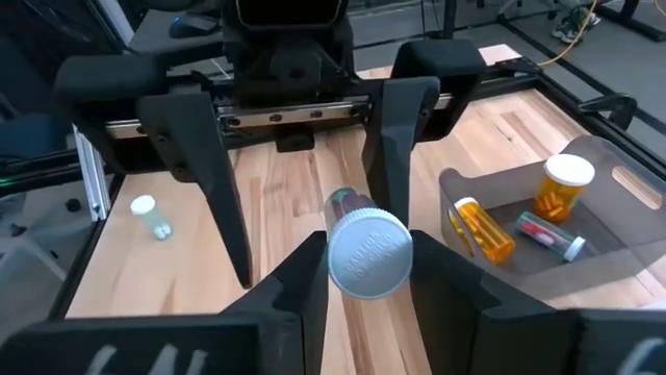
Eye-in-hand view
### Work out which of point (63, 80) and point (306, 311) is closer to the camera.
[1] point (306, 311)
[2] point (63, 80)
1

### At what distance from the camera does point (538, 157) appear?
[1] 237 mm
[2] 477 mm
2

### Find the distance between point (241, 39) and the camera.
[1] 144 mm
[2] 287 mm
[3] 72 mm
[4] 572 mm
1

